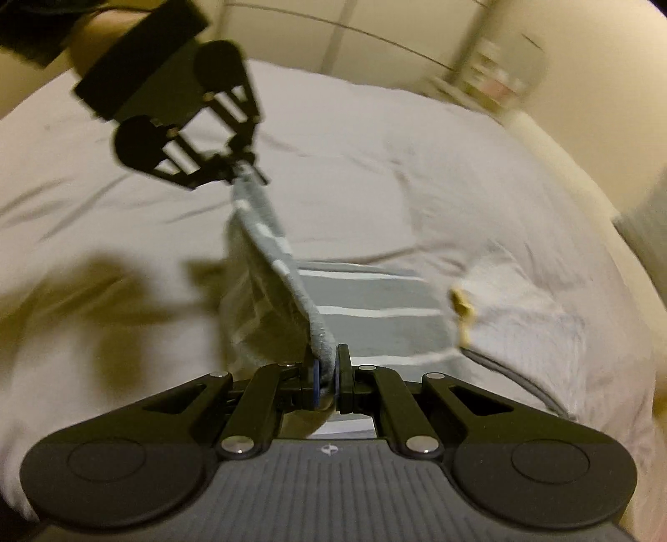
Question: Roughly how far is the spot at pixel <358, 280> from the spot at pixel <369, 259> in the actual scene, in mm? Roughly is fine. Spell it out.
Answer: sixty-two millimetres

Question: If I'm looking through this camera, how far away is the spot at pixel <430, 193>, in mm? Roughly is fine. Spell it out.
Answer: six hundred forty-six millimetres

Question: Tell me how far into the scene the spot at pixel <384, 99> sits, measured from the camera. Answer in mm. Roughly is fine. Spell it out.
Answer: one thousand four millimetres

